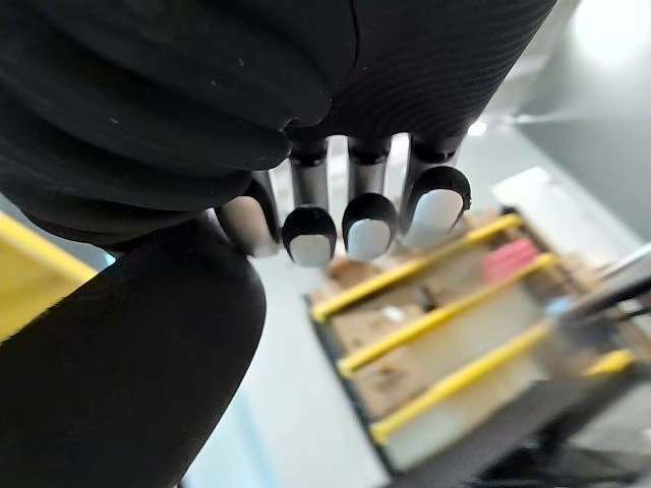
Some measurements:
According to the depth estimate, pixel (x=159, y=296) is 9.3 cm from the camera.
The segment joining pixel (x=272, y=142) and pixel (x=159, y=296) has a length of 6.1 cm.
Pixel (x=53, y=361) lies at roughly 8.6 cm from the camera.
